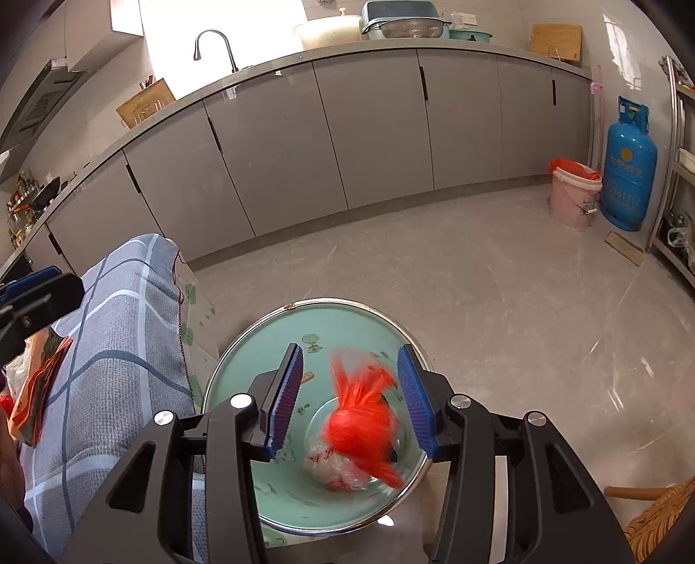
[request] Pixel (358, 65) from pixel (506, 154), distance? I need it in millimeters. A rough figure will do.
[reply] About 822 mm.
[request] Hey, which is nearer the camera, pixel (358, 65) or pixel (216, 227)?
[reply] Pixel (358, 65).
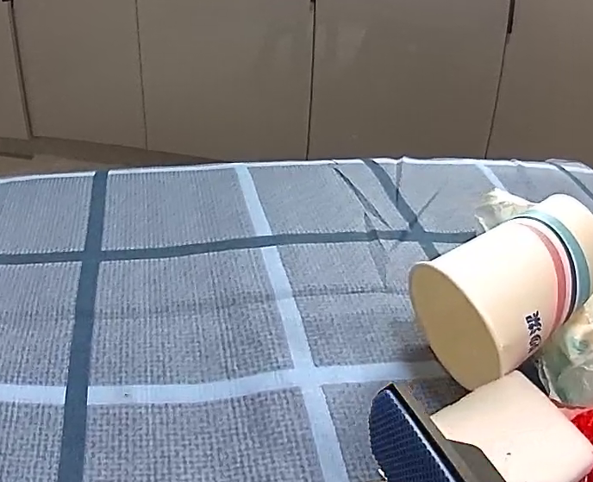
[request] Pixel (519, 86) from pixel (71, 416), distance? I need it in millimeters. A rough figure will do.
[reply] About 1152 mm.
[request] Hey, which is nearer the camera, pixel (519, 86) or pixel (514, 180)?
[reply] Pixel (514, 180).
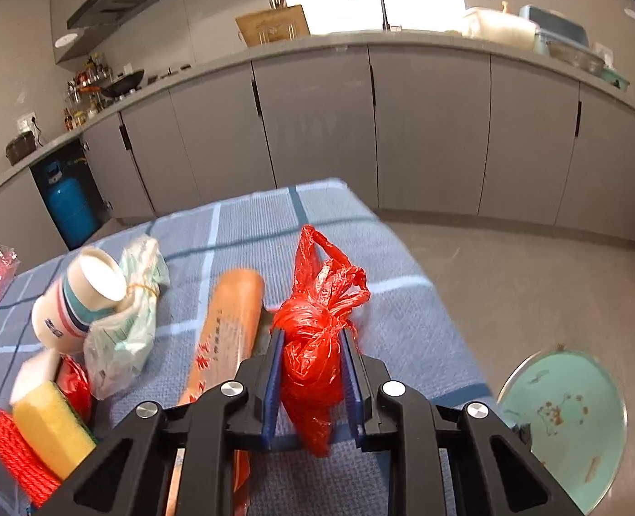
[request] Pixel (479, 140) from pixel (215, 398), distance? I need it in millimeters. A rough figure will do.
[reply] About 1094 mm.
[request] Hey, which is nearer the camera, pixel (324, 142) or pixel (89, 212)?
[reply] Pixel (324, 142).
